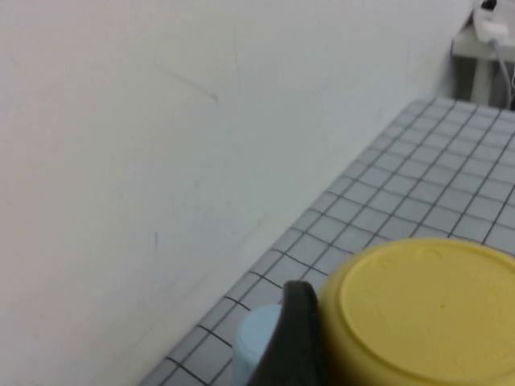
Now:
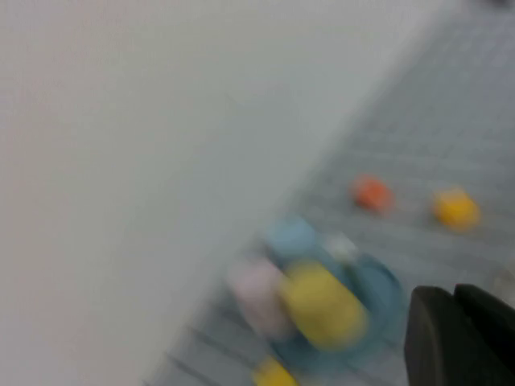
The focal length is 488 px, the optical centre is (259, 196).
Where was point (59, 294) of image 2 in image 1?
out of view
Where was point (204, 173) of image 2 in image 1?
[151, 189]
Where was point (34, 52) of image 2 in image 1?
out of view
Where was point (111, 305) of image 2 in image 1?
out of view
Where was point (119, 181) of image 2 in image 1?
[18, 152]
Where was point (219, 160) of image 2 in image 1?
[176, 179]
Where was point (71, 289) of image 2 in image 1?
out of view
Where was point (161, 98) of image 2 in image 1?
[132, 51]
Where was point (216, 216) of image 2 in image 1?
[142, 259]
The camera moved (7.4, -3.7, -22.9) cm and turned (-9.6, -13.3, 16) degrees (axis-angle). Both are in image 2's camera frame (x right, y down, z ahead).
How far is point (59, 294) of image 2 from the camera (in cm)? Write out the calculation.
Match in image 1: out of view, so can't triangulate
Depth by eye ≈ 62.4 cm
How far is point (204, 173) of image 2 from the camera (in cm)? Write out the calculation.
Match in image 1: (151, 189)
Lens distortion: small
Without the rotation = (151, 189) rotated by (9.6, 13.3, -16) degrees = (255, 122)
Parallax in x = 255 - 204 = 51 px
Pixels from centre = 255 - 259 = -4 px
Depth = (focal length · move right - pixels from centre · move ahead) / parallax = (488 · 7.4 - (-4) · (-22.9)) / 51 = (3611.2 - 91.6) / 51 = 3519.6 / 51 = 69.0 cm
